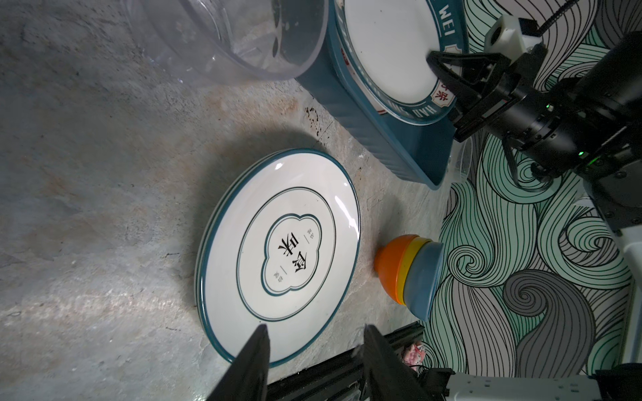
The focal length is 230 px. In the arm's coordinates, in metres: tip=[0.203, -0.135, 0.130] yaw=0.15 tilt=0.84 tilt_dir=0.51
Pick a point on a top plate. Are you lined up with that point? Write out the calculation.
Top plate: at (391, 32)
Where the gripper would land if it went straight down: (213, 263)
Gap right in the image ≈ 0.205 m
Gap up in the image ≈ 0.198 m
Image right, in the arm's axes = (cos(yaw), sin(yaw)) = (cos(0.15), sin(0.15)) = (0.989, 0.149)
Image up, in the arm's axes = (-sin(yaw), cos(yaw)) = (-0.149, 0.989)
Move = gap right * image right + gap up * image up = 0.205 * (0.989, 0.149) + 0.198 * (-0.149, 0.989) = (0.173, 0.226) m
New position = tip + move = (0.203, -0.135) + (0.173, 0.226) = (0.376, 0.091) m
Distance to move = sqrt(0.173^2 + 0.226^2) = 0.285 m
Lined up (within 0.02 m)? 0.285 >= 0.02, so no
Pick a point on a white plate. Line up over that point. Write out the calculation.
White plate: at (277, 258)
Where the gripper would land if it went straight down: (213, 263)
Gap right in the image ≈ 0.069 m
Gap up in the image ≈ -0.024 m, ignoring height (the point only appears above the landing spot because of the viewpoint)
Image right, in the arm's axes = (cos(yaw), sin(yaw)) = (cos(0.15), sin(0.15)) = (0.989, 0.149)
Image up, in the arm's axes = (-sin(yaw), cos(yaw)) = (-0.149, 0.989)
Move = gap right * image right + gap up * image up = 0.069 * (0.989, 0.149) + (-0.024) * (-0.149, 0.989) = (0.072, -0.013) m
New position = tip + move = (0.203, -0.135) + (0.072, -0.013) = (0.275, -0.148) m
Distance to move = sqrt(0.072^2 + (-0.013)^2) = 0.073 m
Already lined up (within 0.02 m)? 0.073 >= 0.02, so no
